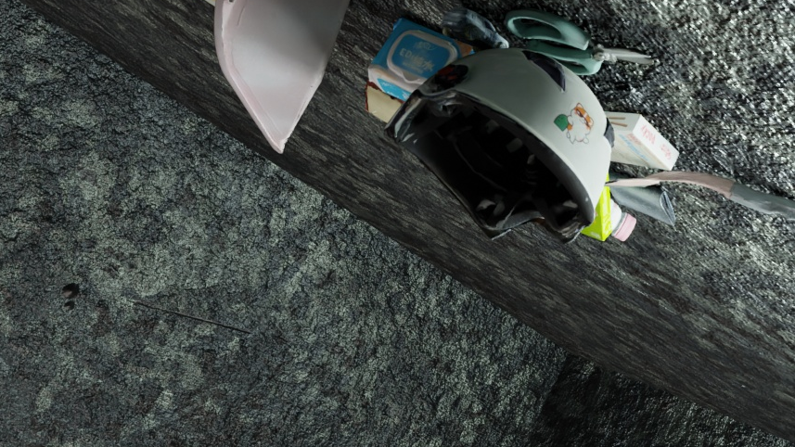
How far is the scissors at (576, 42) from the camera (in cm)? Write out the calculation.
Opposite edges: (521, 9), (650, 65)
True span across the line of sight ~ 14.1 cm
Apparent span = sqrt((650 - 521)**2 + (65 - 9)**2) = 141 px
Focal length ~ 850 px
Distance from the camera = focal length * true span / apparent span = 850 * 14.1 / 141 = 85.0 cm
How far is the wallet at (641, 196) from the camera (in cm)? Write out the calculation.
Opposite edges: (608, 183), (673, 208)
True span across the line of sight ~ 9.9 cm
Apparent span = sqrt((673 - 608)**2 + (208 - 183)**2) = 70 px
Distance from the camera = focal length * true span / apparent span = 850 * 9.9 / 70 = 120.2 cm
